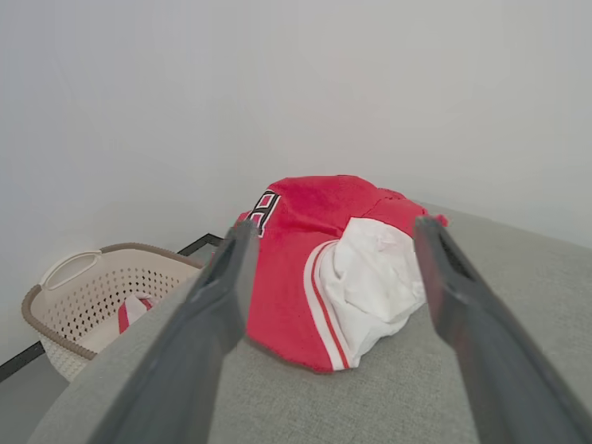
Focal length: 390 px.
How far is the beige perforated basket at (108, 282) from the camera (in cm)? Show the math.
Actual size ≈ 24.6 cm
Edges: (40, 341), (150, 246)
Size in pixels = sqrt((150 - 40)^2 + (341 - 246)^2) = 145 px
Depth = focal length * actual size / size in pixels = 390 * 24.6 / 145 = 66.2 cm
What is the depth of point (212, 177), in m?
0.98
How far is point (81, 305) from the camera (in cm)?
67.9
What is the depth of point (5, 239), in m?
0.57
